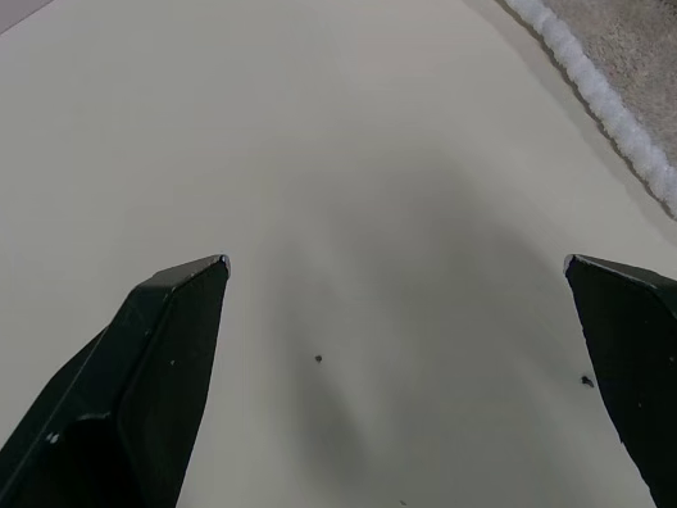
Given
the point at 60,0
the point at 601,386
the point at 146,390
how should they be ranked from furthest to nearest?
the point at 60,0, the point at 601,386, the point at 146,390

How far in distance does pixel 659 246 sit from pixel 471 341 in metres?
0.06

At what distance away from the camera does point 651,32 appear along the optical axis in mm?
170

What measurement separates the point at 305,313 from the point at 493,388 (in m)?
0.06

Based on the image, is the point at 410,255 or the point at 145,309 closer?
the point at 145,309

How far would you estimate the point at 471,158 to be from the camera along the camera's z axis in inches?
6.83

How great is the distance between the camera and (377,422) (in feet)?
0.50

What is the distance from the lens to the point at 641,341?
2.99 inches

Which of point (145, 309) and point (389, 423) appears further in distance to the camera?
point (389, 423)

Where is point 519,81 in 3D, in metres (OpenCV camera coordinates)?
(0.066, -0.063, 0.180)

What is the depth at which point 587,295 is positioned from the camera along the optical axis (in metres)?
0.10

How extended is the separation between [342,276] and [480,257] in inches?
1.79

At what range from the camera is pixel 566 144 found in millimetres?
167

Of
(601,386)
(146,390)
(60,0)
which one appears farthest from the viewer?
(60,0)

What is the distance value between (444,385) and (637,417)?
7.6 cm

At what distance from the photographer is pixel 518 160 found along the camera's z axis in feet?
0.55

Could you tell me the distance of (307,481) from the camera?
0.15 m

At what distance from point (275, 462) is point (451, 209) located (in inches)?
3.86

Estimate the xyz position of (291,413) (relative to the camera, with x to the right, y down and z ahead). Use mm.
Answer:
(-15, 50, 160)

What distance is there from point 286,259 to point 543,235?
86mm

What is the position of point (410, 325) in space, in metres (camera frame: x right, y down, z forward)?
(0.023, 0.022, 0.159)

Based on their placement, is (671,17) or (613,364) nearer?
(613,364)

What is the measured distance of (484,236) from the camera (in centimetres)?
16.2
